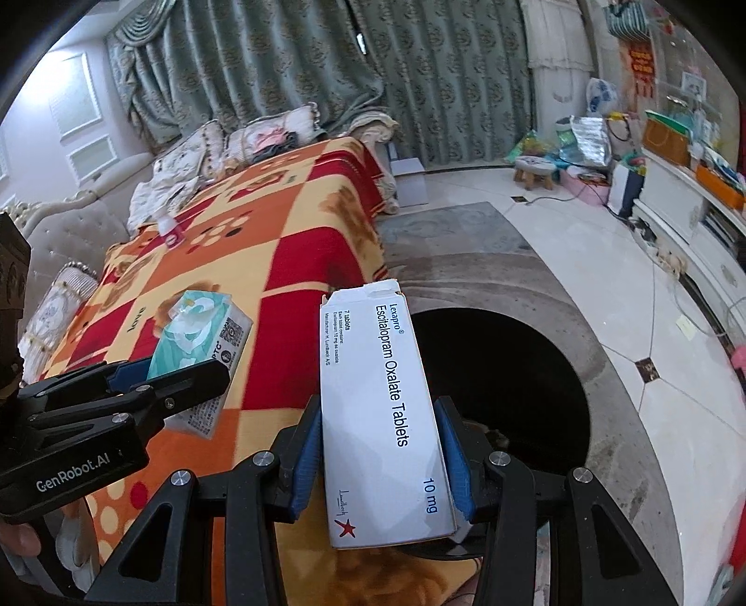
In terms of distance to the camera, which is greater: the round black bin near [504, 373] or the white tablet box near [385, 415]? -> round black bin
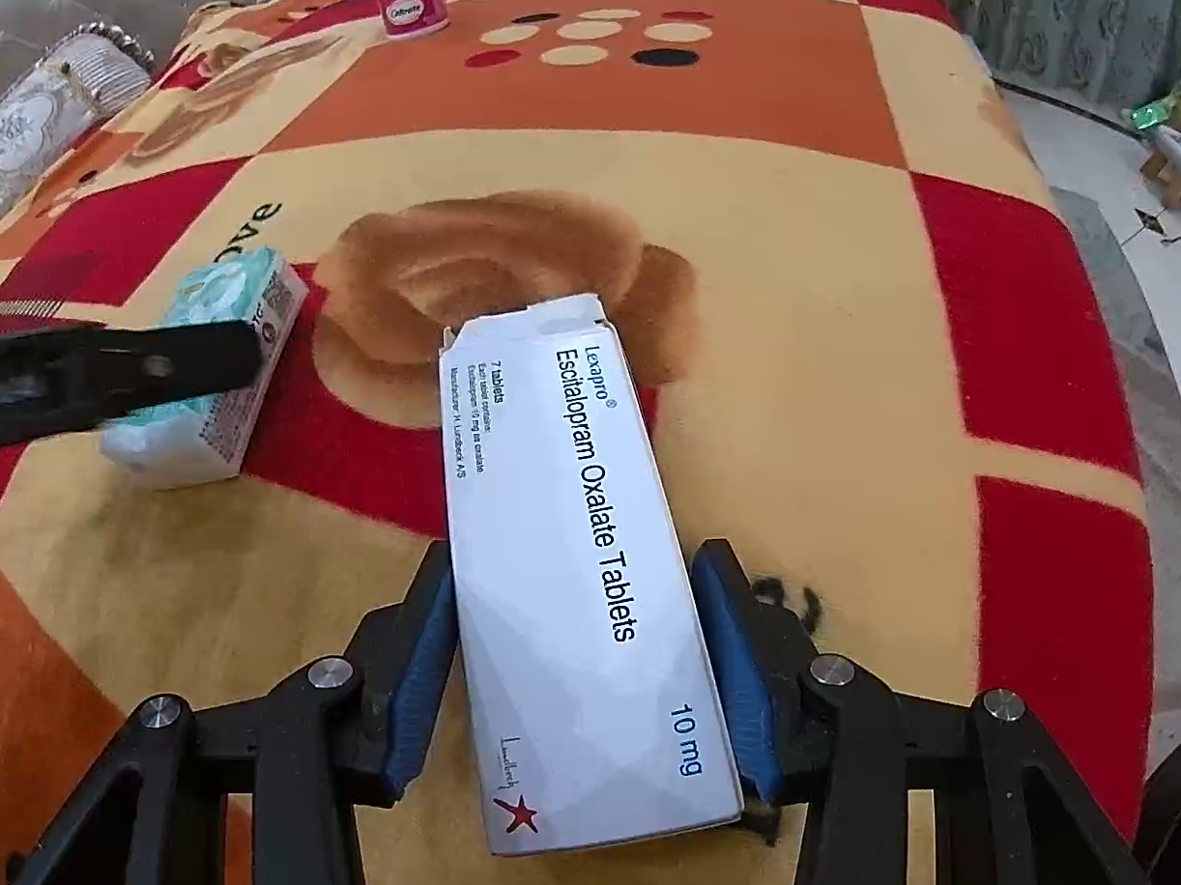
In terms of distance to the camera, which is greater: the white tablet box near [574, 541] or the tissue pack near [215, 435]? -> tissue pack
